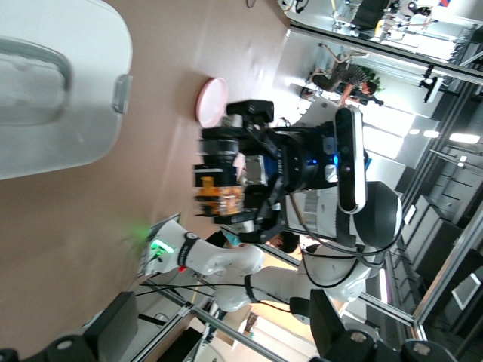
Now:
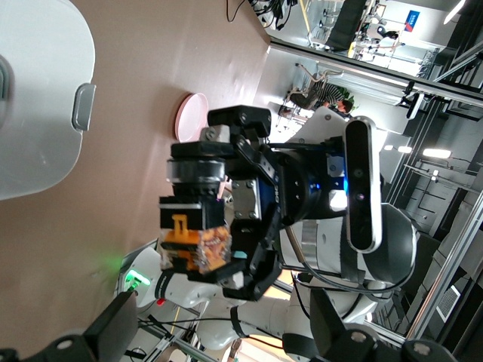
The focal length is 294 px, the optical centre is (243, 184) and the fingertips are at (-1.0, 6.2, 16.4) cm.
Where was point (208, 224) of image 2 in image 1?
[226, 183]
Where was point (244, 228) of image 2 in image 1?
[254, 192]
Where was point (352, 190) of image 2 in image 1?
[340, 163]
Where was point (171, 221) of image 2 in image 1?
[201, 181]
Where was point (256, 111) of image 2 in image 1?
[261, 104]
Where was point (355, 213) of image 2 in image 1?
[342, 182]
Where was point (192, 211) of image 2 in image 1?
[216, 173]
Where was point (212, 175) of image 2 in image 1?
[228, 149]
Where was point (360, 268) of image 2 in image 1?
[352, 234]
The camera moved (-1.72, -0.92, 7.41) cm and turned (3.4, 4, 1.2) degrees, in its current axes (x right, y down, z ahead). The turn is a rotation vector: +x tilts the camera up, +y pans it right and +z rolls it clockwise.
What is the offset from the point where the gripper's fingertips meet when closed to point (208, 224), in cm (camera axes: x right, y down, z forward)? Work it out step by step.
Same point in image 1: (226, 183)
Lens distortion: small
Corrected for the turn = (226, 183) rotated by (-3.4, -4, -1.2) degrees = (205, 201)
Disparity in y = 201 - 224 = -23 px
Pixels from centre = 201 - 184 = 17 px
Depth = (focal length * move down - pixels from centre * move ahead) / disparity = (294 * (-0.92) - 17 * 7.41) / (-23) = (-270.48 - 125.97) / (-23) = -396.45 / (-23) = 17.2 cm
Right of the camera = (x - centre x) * depth / focal length = (208 - 243) * 17.2 / 294 = -2.0 cm
Down from the camera = (y - centre y) * depth / focal length = (224 - 184) * 17.2 / 294 = 2.3 cm
Offset = (right, down, depth) - fingertips = (-2.0, 2.3, 17.2) - (-1.0, 6.2, 16.4) = (-1.0, -3.9, 0.8) cm
Is that point where the fingertips would close? no
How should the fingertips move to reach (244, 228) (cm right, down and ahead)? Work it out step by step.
Same point in image 1: (254, 192)
Lens distortion: small
Corrected for the turn = (254, 192) rotated by (-3.4, -4, -1.2) degrees = (234, 209)
Disparity in y = 209 - 228 = -19 px
Pixels from centre = 209 - 184 = 25 px
Depth = (focal length * move down - pixels from centre * move ahead) / disparity = (294 * (-0.92) - 25 * 7.41) / (-19) = (-270.48 - 185.25) / (-19) = -455.73 / (-19) = 24.0 cm
Right of the camera = (x - centre x) * depth / focal length = (244 - 243) * 24.0 / 294 = 0.1 cm
Down from the camera = (y - centre y) * depth / focal length = (228 - 184) * 24.0 / 294 = 3.6 cm
Offset = (right, down, depth) - fingertips = (0.1, 3.6, 24.0) - (-1.0, 6.2, 16.4) = (1.1, -2.6, 7.6) cm
Is that point where the fingertips would close? no
